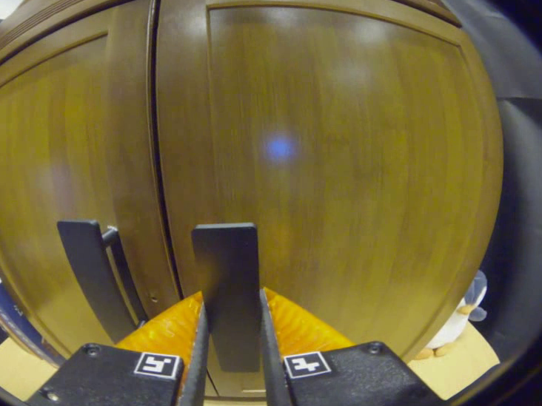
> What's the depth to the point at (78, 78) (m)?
0.112 metres
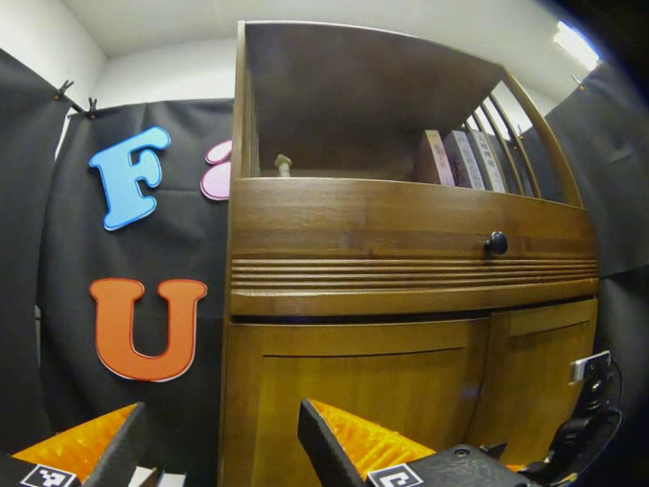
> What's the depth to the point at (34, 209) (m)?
0.453 metres
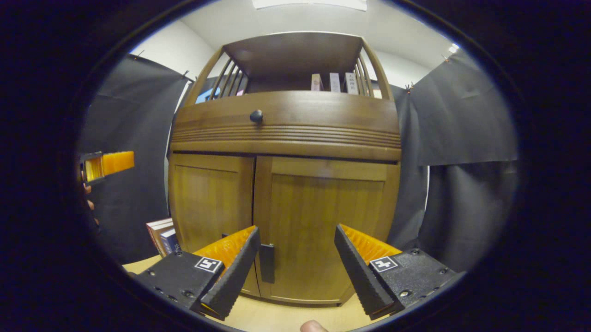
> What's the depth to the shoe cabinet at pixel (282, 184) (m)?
0.249 metres
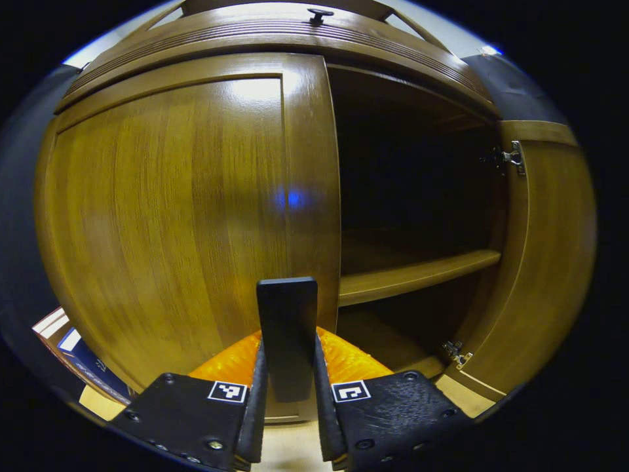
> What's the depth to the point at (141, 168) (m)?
0.088 metres
